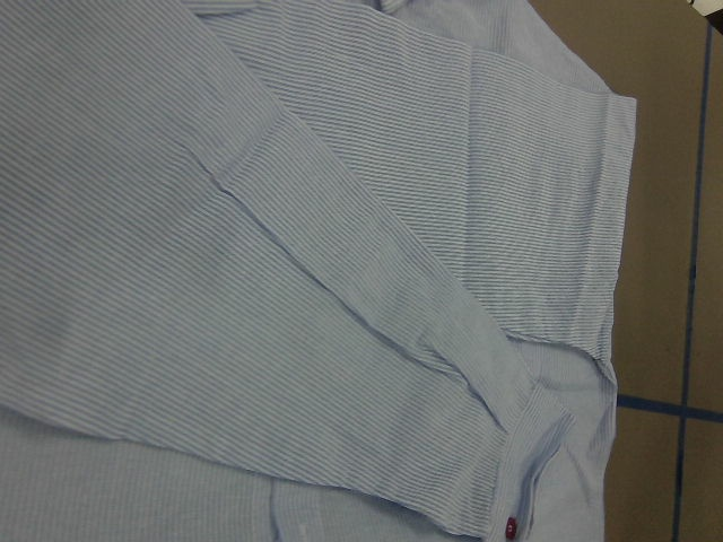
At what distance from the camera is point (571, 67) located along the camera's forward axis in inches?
16.11

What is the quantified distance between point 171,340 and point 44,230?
68mm

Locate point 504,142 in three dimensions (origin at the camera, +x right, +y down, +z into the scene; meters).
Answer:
(0.097, -0.090, 0.360)

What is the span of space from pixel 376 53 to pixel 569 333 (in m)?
0.235

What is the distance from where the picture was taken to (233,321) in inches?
9.95

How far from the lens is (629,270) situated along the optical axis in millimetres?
439

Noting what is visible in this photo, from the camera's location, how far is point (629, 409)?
429mm

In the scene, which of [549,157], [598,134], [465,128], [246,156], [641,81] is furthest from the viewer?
[641,81]

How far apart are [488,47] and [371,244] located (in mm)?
174

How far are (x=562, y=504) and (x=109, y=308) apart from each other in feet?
1.073

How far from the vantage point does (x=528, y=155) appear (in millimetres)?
376

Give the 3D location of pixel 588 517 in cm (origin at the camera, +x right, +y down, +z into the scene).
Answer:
(16.8, 18.1, 39.0)

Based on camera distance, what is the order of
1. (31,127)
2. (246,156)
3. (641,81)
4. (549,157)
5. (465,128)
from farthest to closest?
(641,81) → (549,157) → (465,128) → (246,156) → (31,127)

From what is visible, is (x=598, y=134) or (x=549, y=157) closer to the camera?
(x=549, y=157)

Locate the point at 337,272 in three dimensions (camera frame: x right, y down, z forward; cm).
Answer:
(-1.3, -0.1, 28.3)

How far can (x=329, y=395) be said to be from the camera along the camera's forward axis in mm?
278

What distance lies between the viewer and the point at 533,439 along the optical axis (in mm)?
358

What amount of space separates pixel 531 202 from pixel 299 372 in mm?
212

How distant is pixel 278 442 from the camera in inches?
10.31

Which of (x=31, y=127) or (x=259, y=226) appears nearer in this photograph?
(x=31, y=127)

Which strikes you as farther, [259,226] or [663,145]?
[663,145]

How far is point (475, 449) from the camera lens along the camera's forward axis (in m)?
0.328

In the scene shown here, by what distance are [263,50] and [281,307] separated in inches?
5.19
